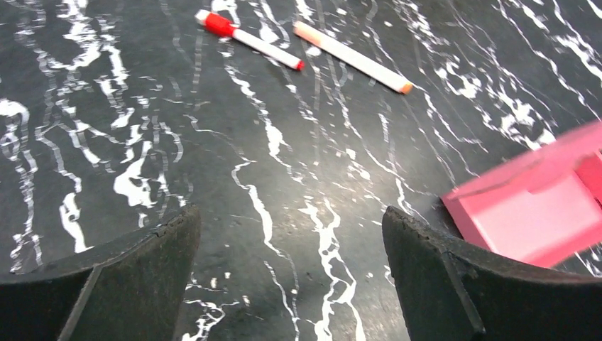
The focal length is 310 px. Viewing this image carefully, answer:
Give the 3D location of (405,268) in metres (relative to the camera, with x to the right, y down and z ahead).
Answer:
(0.042, 0.037, 0.117)

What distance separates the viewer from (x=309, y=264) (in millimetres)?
242

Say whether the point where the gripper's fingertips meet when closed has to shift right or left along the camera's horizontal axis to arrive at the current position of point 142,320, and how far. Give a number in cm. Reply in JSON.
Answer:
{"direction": "left", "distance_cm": 4.4}

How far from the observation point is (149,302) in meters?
0.10

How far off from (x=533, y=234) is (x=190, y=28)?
0.36 metres

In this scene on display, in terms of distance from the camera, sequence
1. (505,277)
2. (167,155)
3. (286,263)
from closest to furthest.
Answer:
1. (505,277)
2. (286,263)
3. (167,155)

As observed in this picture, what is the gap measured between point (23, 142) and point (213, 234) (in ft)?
0.61

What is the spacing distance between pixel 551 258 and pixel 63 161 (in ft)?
1.34

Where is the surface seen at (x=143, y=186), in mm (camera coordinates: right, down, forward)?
(-127, 11, 255)

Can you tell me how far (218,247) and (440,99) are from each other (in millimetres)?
239

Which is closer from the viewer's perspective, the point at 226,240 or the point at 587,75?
the point at 226,240

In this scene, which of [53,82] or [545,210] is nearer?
[545,210]

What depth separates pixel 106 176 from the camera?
256 mm

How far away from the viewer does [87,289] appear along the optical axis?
0.07 meters

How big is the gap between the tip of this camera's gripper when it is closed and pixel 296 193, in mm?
108

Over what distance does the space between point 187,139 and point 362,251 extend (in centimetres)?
17.5

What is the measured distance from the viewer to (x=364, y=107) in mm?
281

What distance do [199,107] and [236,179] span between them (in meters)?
0.08

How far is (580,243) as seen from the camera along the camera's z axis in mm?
242

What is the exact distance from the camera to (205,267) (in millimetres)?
239

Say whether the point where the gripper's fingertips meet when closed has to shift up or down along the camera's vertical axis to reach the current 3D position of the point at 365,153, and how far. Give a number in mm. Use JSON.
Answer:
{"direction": "up", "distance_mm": 35}

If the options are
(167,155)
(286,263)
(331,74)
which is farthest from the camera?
(331,74)

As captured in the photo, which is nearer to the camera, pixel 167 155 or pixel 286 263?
pixel 286 263

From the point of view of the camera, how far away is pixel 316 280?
0.24 metres

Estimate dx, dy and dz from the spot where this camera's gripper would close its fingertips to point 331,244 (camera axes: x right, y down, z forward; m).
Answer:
(0.031, 0.039, 0.097)

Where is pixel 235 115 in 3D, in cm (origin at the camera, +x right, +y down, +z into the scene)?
(-5.4, -5.2, 27.5)

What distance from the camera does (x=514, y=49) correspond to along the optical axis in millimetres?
304
